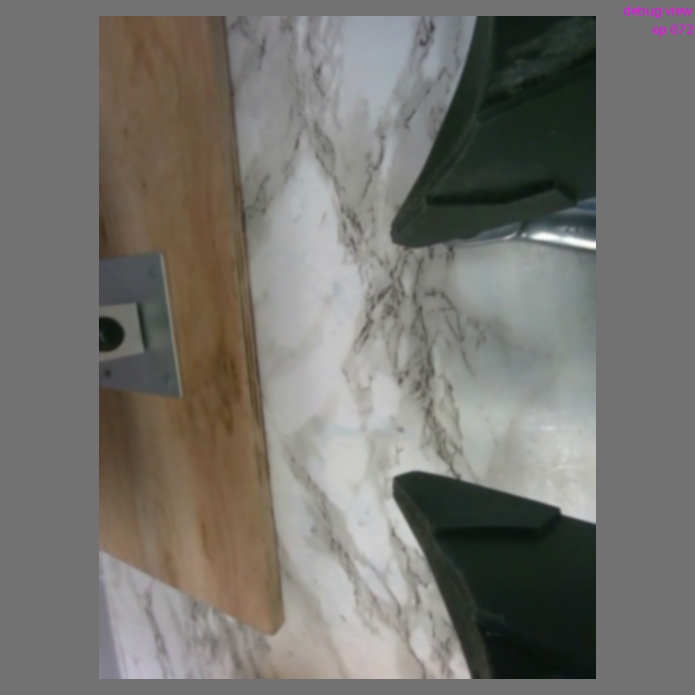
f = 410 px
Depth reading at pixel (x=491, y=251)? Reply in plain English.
I'd estimate 179 millimeters.
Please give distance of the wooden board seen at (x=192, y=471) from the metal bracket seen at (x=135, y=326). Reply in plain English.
It comes to 111 millimeters.
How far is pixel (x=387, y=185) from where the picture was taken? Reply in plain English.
I'd estimate 197 millimeters.
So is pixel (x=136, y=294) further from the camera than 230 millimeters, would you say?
Yes.
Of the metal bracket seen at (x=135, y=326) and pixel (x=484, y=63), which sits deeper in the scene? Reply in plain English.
It's the metal bracket seen at (x=135, y=326).
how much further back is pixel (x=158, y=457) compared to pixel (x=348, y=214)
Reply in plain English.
By about 101 millimeters.
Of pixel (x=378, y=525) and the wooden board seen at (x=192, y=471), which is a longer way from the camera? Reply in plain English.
The wooden board seen at (x=192, y=471) is further away.
